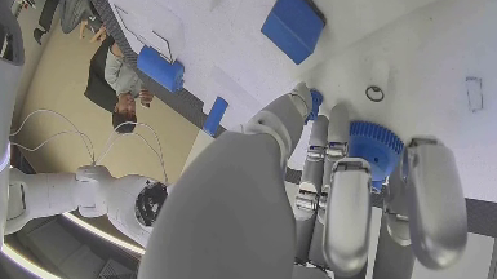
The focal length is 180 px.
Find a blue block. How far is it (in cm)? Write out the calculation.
Position in the image: (293, 22)
Opposite edges: (275, 5), (316, 43)
Span in the image = √((316 - 275)² + (43 - 5)²) = 56 px
Physical span ≈ 2.0 cm
Depth = focal length × physical span / span in the image = 180 × 2.0 / 56 = 6.4 cm
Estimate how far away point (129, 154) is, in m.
1.422
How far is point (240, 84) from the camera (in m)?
0.171
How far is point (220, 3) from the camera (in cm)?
8.9
